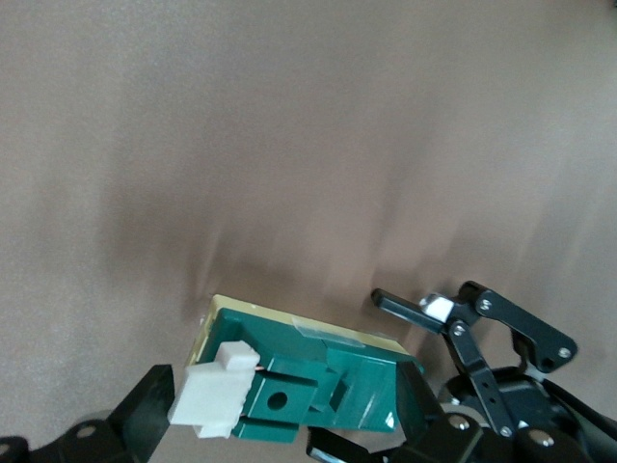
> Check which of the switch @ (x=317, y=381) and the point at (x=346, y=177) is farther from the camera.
The point at (x=346, y=177)
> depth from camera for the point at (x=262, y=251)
Around 0.185 m
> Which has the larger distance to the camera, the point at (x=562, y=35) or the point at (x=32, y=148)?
The point at (x=562, y=35)
